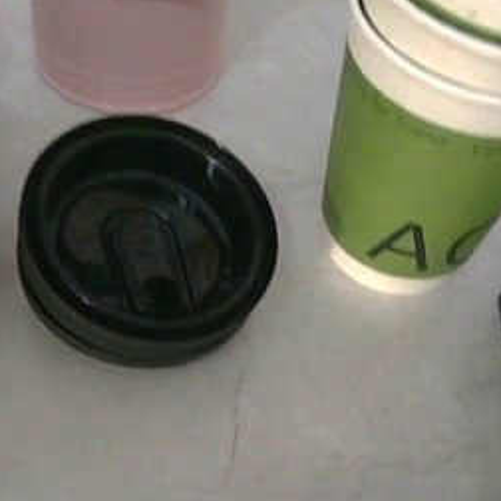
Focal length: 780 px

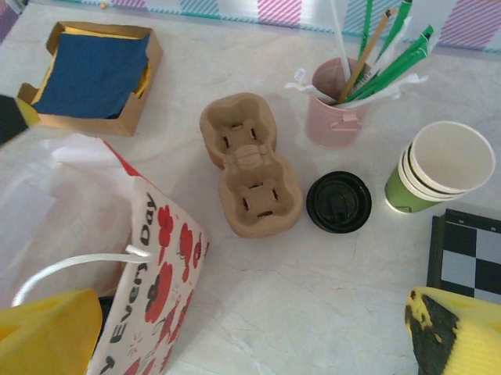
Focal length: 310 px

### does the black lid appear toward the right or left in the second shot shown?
Right

